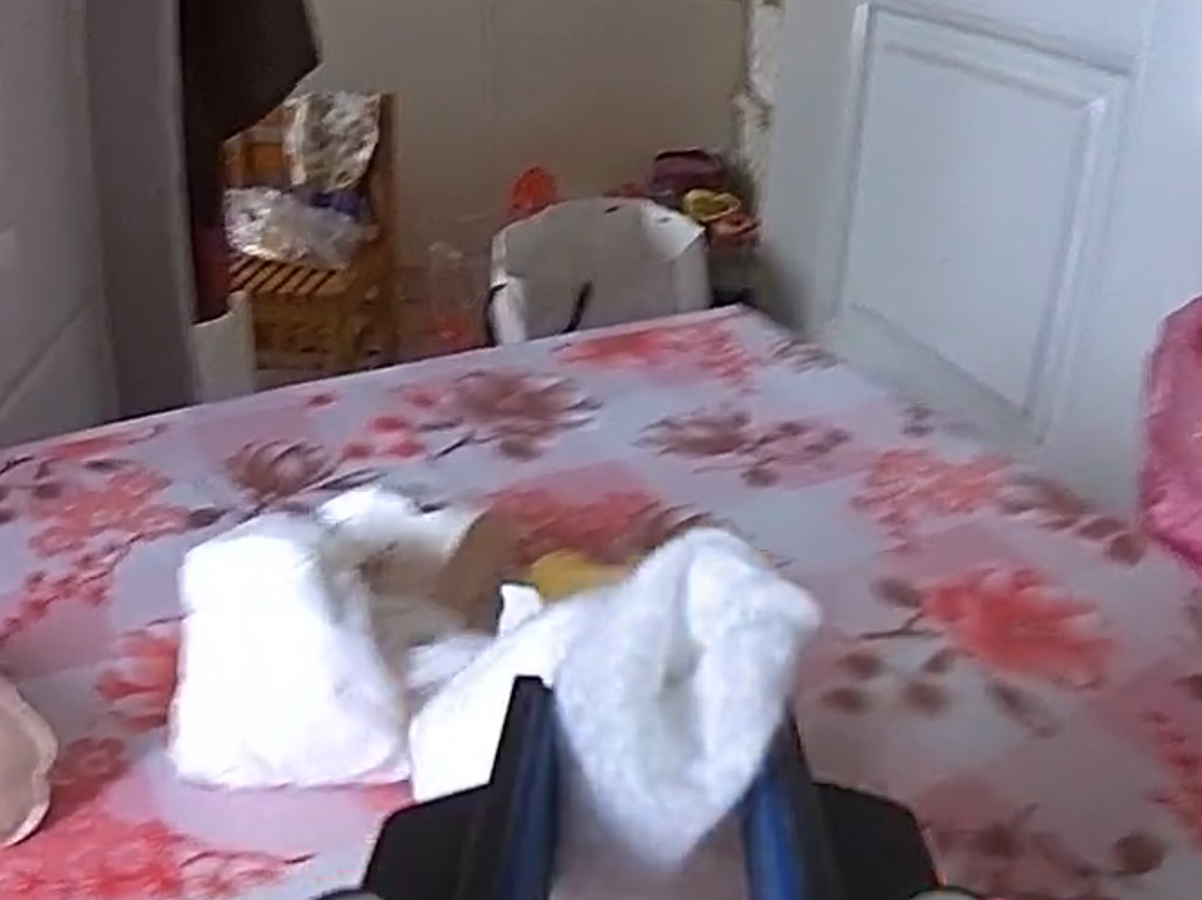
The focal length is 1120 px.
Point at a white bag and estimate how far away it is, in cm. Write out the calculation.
Pixel: (580, 262)
Edge pixels: (493, 280), (702, 244)
Span in pixels = √((702 − 493)² + (280 − 244)²) = 212 px
Physical span ≈ 32.7 cm
Distance from the camera = focal length × physical span ÷ span in pixels = 1120 × 32.7 ÷ 212 = 172.8 cm
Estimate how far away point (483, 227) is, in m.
2.148
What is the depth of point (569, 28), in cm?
214.6
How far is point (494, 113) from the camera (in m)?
2.198
